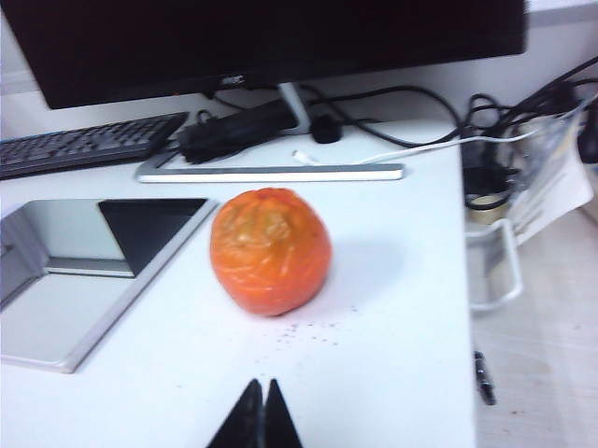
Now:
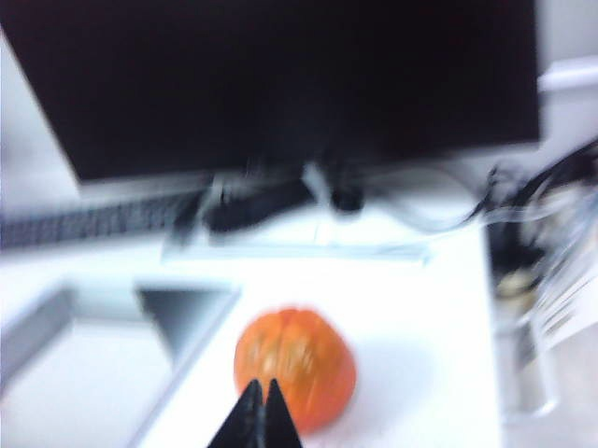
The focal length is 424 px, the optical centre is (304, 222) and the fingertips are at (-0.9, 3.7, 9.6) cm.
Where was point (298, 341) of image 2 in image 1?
[275, 211]
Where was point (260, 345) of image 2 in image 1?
[236, 217]
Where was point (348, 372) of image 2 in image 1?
[325, 250]
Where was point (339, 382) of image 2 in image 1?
[316, 254]
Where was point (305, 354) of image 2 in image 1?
[282, 221]
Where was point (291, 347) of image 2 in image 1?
[269, 215]
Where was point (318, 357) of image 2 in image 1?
[295, 227]
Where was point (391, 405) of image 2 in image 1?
[363, 289]
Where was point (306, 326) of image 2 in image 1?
[284, 200]
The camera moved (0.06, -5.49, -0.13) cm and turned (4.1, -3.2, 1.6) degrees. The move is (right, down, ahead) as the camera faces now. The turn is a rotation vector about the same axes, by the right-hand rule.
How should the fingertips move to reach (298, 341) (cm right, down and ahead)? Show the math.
Same point in image 1: (275, 211)
Lens distortion: small
With the camera's turn undone = (275, 211) rotated by (-4.1, 3.2, -1.6) degrees = (299, 242)
Parallax in y = 242 − 341 = -99 px
Pixels from centre = 242 − 222 = 20 px
Depth = (focal length × move down − pixels from centre × move ahead) ÷ parallax = (424 × (-5.49) − 20 × (-0.13)) ÷ (-99) = (-2327.76 − (-2.6)) ÷ (-99) = -2325.16 ÷ (-99) = 23.5 cm
Right of the camera = (x − centre x) × depth ÷ focal length = (298 − 304) × 23.5 ÷ 424 = -0.3 cm
Down from the camera = (y − centre y) × depth ÷ focal length = (341 − 222) × 23.5 ÷ 424 = 6.6 cm
Offset = (right, down, depth) − fingertips = (-0.3, 6.6, 23.5) − (-0.9, 3.7, 9.6) = (0.6, 2.9, 13.9) cm
Would the fingertips close on that exact spot? no
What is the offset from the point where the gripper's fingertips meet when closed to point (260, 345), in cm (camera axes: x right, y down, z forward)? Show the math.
Same point in image 1: (236, 217)
Lens distortion: small
With the camera's turn undone = (236, 217) rotated by (-4.1, 3.2, -1.6) degrees = (260, 249)
Parallax in y = 249 − 345 = -96 px
Pixels from centre = 249 − 222 = 27 px
Depth = (focal length × move down − pixels from centre × move ahead) ÷ parallax = (424 × (-5.49) − 27 × (-0.13)) ÷ (-96) = (-2327.76 − (-3.51)) ÷ (-96) = -2324.25 ÷ (-96) = 24.2 cm
Right of the camera = (x − centre x) × depth ÷ focal length = (260 − 304) × 24.2 ÷ 424 = -2.5 cm
Down from the camera = (y − centre y) × depth ÷ focal length = (345 − 222) × 24.2 ÷ 424 = 7.0 cm
Offset = (right, down, depth) − fingertips = (-2.5, 7.0, 24.2) − (-0.9, 3.7, 9.6) = (-1.6, 3.3, 14.6) cm
Would the fingertips close on that exact spot? no
